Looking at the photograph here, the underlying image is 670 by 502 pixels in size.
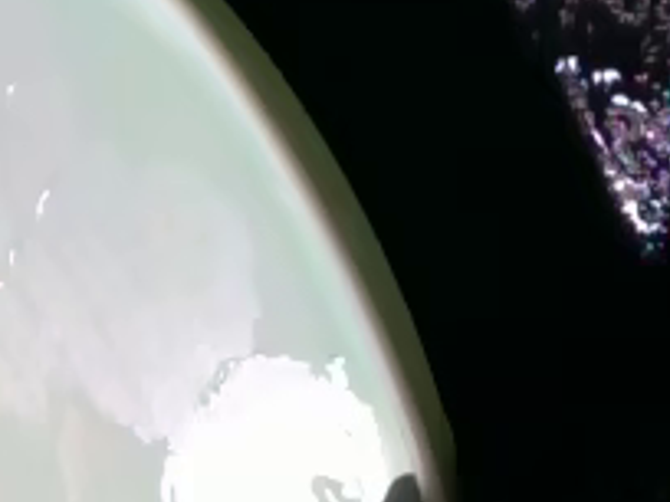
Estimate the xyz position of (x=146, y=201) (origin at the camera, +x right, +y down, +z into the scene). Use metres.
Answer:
(-0.018, -0.005, 0.108)

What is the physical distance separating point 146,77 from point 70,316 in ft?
0.102

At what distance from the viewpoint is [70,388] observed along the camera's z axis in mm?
123

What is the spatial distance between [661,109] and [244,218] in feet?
0.132

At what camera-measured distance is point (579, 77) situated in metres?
0.084

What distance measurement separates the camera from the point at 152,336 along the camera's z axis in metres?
0.114

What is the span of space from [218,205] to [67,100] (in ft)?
0.064

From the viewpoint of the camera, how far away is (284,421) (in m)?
0.107

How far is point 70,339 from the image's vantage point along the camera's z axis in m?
0.120

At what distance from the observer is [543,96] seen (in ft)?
0.283

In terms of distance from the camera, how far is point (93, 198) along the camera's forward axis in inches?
4.38

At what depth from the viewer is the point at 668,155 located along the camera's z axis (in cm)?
8.3

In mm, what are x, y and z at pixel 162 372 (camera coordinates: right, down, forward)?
(-17, 12, 115)

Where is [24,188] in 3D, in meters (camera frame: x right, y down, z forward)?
(-0.032, -0.007, 0.116)

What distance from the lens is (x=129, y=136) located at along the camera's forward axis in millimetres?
106
